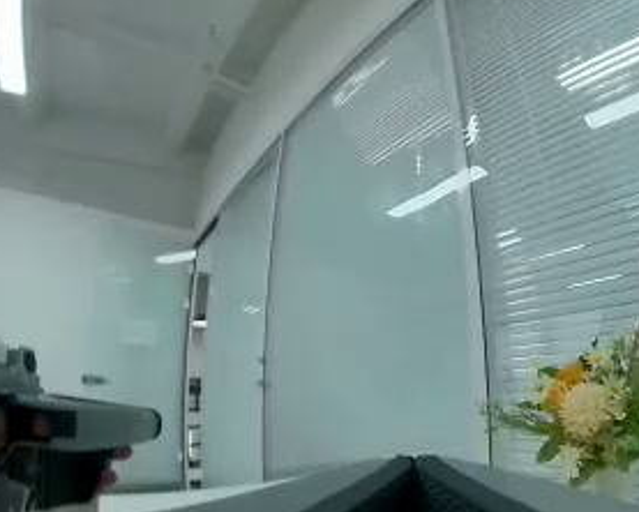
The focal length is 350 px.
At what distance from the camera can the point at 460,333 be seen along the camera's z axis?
66.6 centimetres

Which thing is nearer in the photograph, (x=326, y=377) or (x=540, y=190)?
(x=540, y=190)

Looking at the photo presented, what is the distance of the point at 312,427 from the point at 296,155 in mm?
1064

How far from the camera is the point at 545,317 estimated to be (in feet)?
1.711

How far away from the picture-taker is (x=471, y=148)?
2.402 ft

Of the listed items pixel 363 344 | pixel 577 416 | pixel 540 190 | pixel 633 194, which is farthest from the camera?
pixel 363 344

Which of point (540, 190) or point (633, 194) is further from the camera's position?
point (540, 190)

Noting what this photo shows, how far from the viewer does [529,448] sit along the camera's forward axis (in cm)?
49.6

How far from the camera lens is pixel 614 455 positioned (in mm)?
210

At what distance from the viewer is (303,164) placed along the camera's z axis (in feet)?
4.670

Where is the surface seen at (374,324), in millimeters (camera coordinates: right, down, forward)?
(140, 179, 899)

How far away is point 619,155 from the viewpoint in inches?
17.76

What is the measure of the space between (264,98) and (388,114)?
3.900 feet

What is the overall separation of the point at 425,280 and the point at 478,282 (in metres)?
0.148

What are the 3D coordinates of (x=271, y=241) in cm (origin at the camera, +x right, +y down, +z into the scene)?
(-20.8, -6.4, 154.4)

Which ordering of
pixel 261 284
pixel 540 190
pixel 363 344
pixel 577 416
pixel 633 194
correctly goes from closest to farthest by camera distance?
pixel 577 416
pixel 633 194
pixel 540 190
pixel 363 344
pixel 261 284

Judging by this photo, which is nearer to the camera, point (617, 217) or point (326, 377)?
point (617, 217)

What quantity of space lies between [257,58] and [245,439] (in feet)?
7.104

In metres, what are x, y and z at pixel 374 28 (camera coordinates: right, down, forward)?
(0.151, -0.799, 1.110)

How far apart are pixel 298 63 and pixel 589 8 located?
135.8 cm

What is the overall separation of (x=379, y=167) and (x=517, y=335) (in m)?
0.626

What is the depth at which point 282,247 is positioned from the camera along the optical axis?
4.753 ft

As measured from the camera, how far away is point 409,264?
2.714 feet
